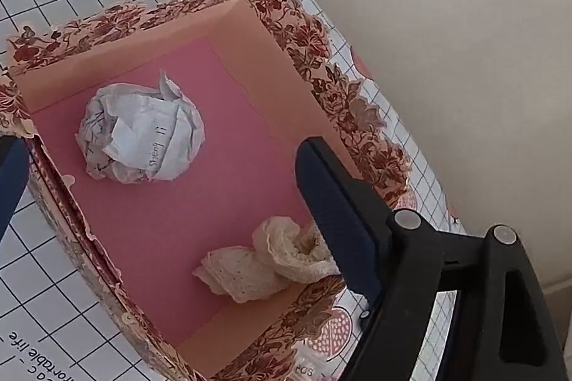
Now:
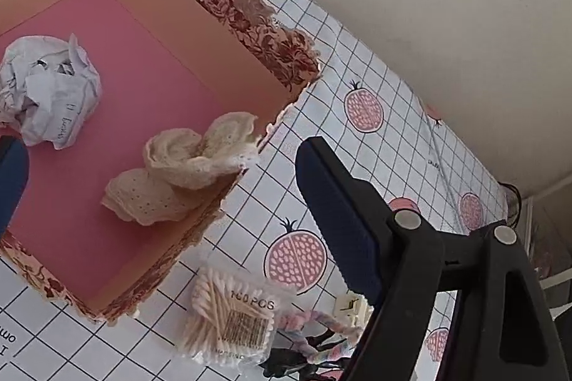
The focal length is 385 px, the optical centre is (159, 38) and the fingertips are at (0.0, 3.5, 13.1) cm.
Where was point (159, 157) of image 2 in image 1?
[279, 252]
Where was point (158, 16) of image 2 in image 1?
[262, 91]
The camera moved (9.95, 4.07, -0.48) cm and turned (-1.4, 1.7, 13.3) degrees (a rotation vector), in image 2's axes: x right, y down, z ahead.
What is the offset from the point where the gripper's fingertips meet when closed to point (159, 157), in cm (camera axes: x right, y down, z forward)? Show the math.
In image 1: (279, 252)
Lens distortion: too large to triangulate
Estimated depth ≈ 22.3 cm
Right of the camera ≈ 0.0 cm
Down from the camera ≈ 7.1 cm
Offset = (right, down, depth) − fingertips = (0.0, 7.1, 22.3) − (0.0, 3.5, 13.1) = (0.0, 3.6, 9.2) cm
Is that point where the fingertips would close? no
